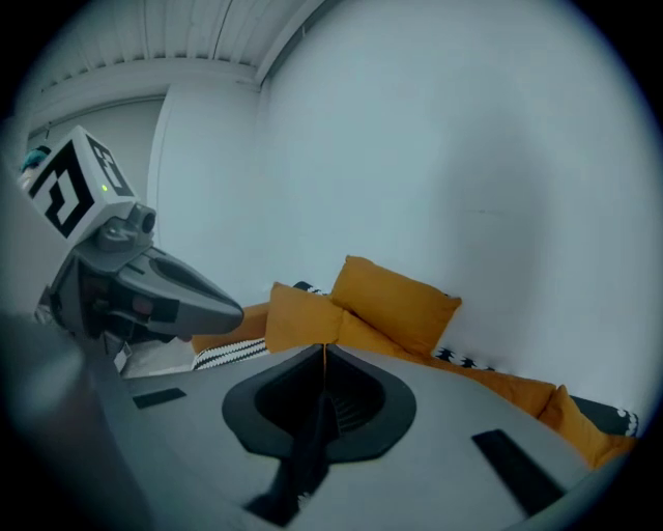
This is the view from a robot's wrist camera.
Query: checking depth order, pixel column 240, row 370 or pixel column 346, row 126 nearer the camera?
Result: Pixel column 240, row 370 is closest.
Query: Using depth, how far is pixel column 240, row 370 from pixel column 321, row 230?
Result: Somewhere around 691 mm.
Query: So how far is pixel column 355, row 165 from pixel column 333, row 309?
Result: That's roughly 528 mm.
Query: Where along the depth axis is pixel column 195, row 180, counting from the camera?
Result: Looks like 1035 mm.
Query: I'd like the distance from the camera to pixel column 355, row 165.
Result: Pixel column 355, row 165 sits about 514 mm away.
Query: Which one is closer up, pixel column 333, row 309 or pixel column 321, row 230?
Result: I'd say pixel column 333, row 309.
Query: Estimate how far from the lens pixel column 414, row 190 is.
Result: Depth: 376 mm.
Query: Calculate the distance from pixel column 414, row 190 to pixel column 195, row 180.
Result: About 1672 mm, straight-line.
